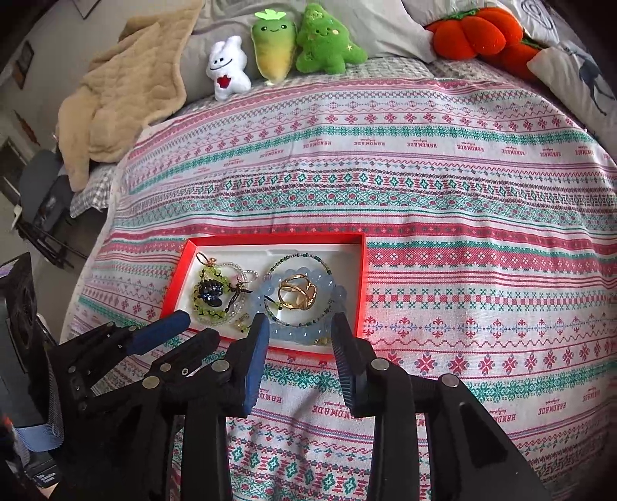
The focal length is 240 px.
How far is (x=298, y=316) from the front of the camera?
0.596 ft

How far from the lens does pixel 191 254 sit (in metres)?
0.237

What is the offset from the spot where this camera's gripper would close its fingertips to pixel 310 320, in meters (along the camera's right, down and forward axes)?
(0.005, 0.009, 0.048)

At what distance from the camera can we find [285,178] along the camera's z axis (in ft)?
0.924

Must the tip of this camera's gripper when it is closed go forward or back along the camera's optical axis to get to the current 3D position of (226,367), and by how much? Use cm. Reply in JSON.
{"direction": "back", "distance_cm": 5.4}

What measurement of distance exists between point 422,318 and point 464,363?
0.055 m

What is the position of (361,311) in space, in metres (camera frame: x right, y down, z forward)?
(0.039, 0.034, 0.150)

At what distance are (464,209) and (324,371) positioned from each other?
212mm

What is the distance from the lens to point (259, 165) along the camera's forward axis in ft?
1.071

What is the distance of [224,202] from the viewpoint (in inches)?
11.92

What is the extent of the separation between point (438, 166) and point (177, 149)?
494mm

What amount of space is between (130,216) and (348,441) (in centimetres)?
54.6

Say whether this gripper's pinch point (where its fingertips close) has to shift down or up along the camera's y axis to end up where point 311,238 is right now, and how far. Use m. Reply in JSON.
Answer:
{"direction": "up", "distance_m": 0.054}

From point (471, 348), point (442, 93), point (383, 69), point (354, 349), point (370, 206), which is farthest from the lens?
point (383, 69)

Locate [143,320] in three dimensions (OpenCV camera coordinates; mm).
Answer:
(-211, 81, 258)

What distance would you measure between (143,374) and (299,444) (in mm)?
216

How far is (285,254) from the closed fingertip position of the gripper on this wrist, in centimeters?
9.1

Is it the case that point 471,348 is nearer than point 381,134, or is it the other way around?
point 471,348

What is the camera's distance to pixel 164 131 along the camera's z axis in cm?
45.8

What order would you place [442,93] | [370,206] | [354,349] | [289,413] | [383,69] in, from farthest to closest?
[383,69], [442,93], [370,206], [289,413], [354,349]

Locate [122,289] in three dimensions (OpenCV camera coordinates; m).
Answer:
(-0.273, 0.045, 0.284)

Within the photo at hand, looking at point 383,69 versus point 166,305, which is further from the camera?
point 383,69

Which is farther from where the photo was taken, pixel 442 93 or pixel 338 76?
pixel 338 76

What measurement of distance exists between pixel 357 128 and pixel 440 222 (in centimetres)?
18.5

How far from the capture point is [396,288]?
20.1 cm

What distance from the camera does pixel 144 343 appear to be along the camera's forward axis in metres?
0.149

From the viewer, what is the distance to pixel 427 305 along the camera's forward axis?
18.2 centimetres
